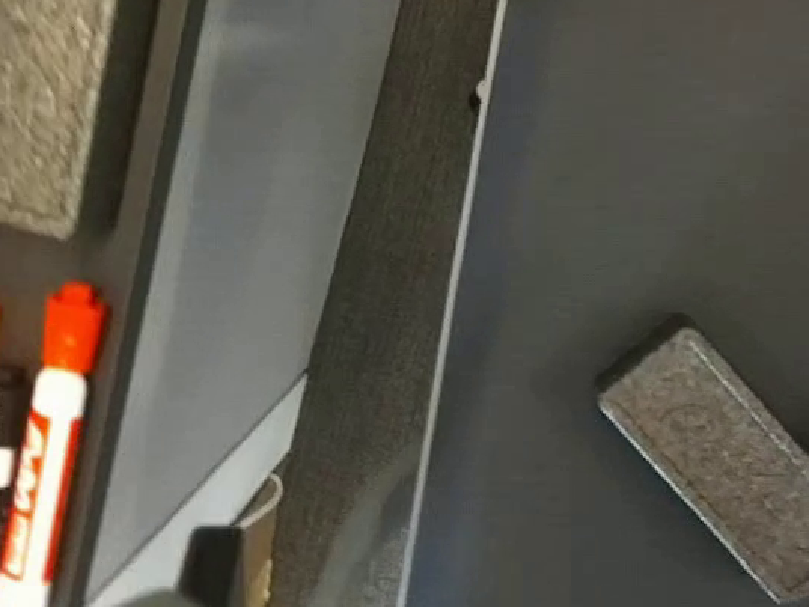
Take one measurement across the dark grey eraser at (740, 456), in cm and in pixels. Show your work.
Physical size ≈ 5.0 cm
Edge pixels: (686, 505), (779, 422)
Size in pixels = sqrt((779 - 686)^2 + (505 - 422)^2) = 125 px
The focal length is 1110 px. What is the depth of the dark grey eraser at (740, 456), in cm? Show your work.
Depth = focal length * physical size / size in pixels = 1110 * 5.0 / 125 = 44.4 cm
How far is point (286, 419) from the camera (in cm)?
137.3
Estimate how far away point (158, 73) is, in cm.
34.3
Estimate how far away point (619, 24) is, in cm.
46.1
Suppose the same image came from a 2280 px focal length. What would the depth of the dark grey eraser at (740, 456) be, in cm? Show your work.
Depth = focal length * physical size / size in pixels = 2280 * 5.0 / 125 = 91.2 cm
